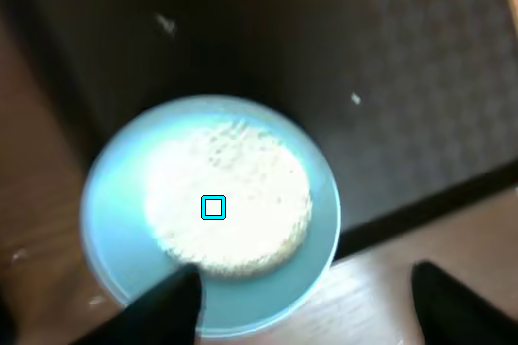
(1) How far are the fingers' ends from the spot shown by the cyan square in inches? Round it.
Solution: 4
